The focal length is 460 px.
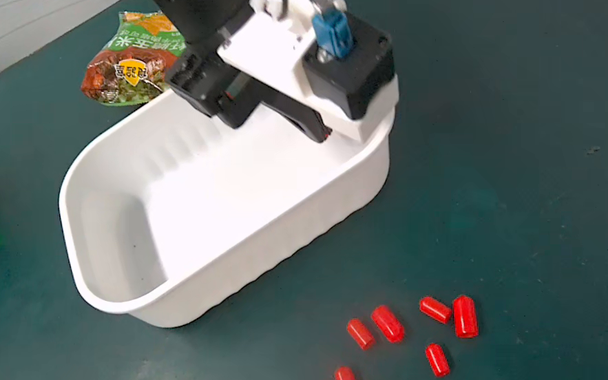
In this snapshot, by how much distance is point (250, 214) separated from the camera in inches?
15.33

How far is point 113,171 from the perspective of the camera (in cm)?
40.2

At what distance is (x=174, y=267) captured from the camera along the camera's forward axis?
376 millimetres

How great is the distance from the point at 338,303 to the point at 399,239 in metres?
0.064

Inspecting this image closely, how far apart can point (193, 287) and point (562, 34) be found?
0.364 meters

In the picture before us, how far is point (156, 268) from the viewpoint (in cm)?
38.1

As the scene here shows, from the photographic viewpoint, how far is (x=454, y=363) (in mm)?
284

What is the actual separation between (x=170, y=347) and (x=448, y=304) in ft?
0.666

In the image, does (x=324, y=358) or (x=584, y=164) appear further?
(x=584, y=164)

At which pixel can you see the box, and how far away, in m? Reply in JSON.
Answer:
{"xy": [258, 266], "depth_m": 0.328}

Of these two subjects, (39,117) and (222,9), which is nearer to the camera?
(222,9)

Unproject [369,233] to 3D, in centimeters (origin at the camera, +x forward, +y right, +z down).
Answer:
(35.2, 4.9, 3.2)

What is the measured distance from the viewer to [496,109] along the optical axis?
0.390 metres

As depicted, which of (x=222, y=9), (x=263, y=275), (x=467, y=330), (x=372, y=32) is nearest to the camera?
(x=372, y=32)

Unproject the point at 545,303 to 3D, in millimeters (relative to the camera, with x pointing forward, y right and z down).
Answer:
(292, 151, 68)

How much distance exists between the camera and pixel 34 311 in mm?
391

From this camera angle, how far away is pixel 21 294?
406 millimetres

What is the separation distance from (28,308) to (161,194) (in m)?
0.150
